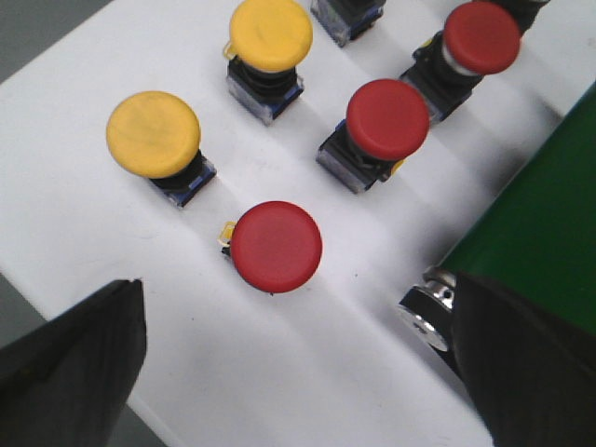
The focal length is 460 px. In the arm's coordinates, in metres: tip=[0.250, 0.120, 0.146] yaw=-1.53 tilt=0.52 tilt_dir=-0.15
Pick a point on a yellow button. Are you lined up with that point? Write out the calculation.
Yellow button: at (154, 129)
Going straight down, the gripper lands at: (261, 302)
Offset right in the image ≈ -0.052 m
Offset up in the image ≈ 0.073 m
Image right, in the arm's axes = (cos(yaw), sin(yaw)) = (cos(-1.53), sin(-1.53)) = (0.041, -0.999)
Image up, in the arm's axes = (-sin(yaw), cos(yaw)) = (0.999, 0.041)
Move = offset right × image right + offset up × image up = -0.052 × (0.041, -0.999) + 0.073 × (0.999, 0.041) = (0.071, 0.055) m
Target = tip + move = (0.250, 0.120) + (0.071, 0.055) = (0.321, 0.175) m
Distance to move = √(0.071² + 0.055²) = 0.090 m
Lined up (within 0.02 m)? 0.090 ≥ 0.02, so no
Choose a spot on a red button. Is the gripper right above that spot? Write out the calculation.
Red button: at (276, 244)
Going straight down, the gripper lands at: (261, 302)
Offset right in the image ≈ 0.001 m
Offset up in the image ≈ 0.028 m
Image right, in the arm's axes = (cos(yaw), sin(yaw)) = (cos(-1.53), sin(-1.53)) = (0.041, -0.999)
Image up, in the arm's axes = (-sin(yaw), cos(yaw)) = (0.999, 0.041)
Move = offset right × image right + offset up × image up = 0.001 × (0.041, -0.999) + 0.028 × (0.999, 0.041) = (0.028, 0.000) m
Target = tip + move = (0.250, 0.120) + (0.028, 0.000) = (0.278, 0.120) m
Distance to move = √(0.028² + 0.000²) = 0.028 m
Lined up (within 0.02 m)? 0.028 ≥ 0.02, so no
